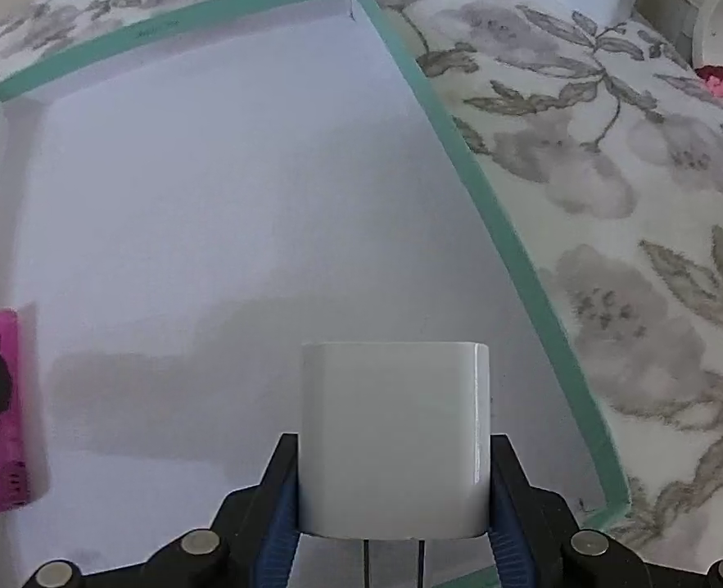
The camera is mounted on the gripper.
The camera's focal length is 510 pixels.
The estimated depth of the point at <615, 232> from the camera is 18.8cm.
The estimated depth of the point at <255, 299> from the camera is 17.6cm.
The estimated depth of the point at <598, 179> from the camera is 20.2cm.
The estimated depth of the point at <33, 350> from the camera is 16.9cm.
